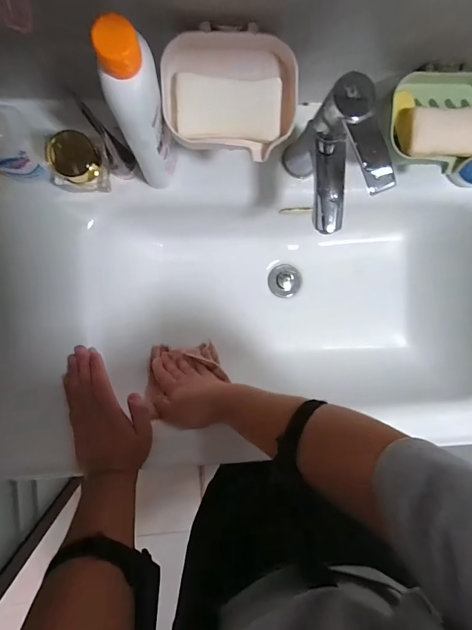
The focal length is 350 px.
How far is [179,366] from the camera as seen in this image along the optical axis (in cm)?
59.4

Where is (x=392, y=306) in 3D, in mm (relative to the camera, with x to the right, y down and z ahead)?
(302, -16, 676)

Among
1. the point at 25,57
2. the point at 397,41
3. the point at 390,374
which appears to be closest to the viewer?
the point at 397,41

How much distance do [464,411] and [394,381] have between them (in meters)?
0.121

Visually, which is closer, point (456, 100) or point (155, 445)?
point (456, 100)

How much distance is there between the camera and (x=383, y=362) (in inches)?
27.02

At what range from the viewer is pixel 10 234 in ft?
1.773

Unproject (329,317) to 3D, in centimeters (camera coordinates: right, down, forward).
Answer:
(19.3, 0.6, 72.5)

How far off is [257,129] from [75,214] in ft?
0.922

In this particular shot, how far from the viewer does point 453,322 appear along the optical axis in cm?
61.2

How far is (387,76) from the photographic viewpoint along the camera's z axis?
0.418 metres

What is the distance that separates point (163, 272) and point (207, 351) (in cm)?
16.0

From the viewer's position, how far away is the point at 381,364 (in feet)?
2.257

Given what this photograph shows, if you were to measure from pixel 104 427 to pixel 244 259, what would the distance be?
1.298 ft

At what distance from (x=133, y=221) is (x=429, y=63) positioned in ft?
1.412

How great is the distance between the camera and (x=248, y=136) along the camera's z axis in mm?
358

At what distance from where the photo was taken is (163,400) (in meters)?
0.511

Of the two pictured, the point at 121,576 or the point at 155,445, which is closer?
the point at 121,576

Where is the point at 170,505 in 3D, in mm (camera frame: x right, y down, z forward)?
(-228, 663, 1217)

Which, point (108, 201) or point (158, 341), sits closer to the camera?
point (108, 201)

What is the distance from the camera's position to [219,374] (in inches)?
22.91

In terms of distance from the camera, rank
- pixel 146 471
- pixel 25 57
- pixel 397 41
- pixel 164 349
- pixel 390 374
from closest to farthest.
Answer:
1. pixel 397 41
2. pixel 25 57
3. pixel 164 349
4. pixel 390 374
5. pixel 146 471

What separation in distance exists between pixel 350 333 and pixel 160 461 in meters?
0.863
